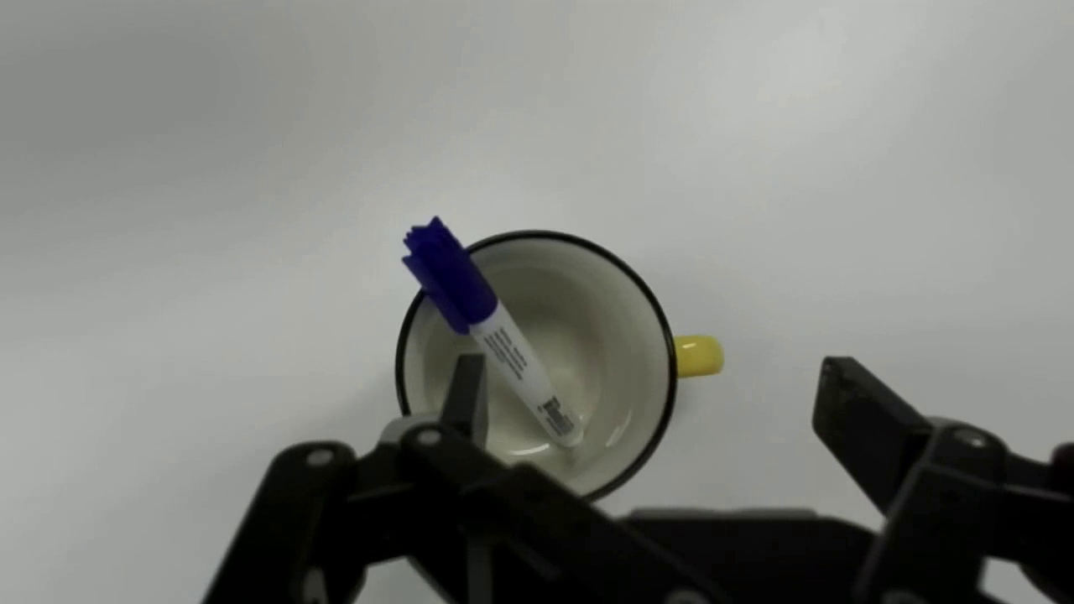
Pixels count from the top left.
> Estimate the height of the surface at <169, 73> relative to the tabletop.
Its height is 0 cm.
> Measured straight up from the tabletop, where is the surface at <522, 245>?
Its height is 8 cm.
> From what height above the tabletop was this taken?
The camera is at 29 cm.
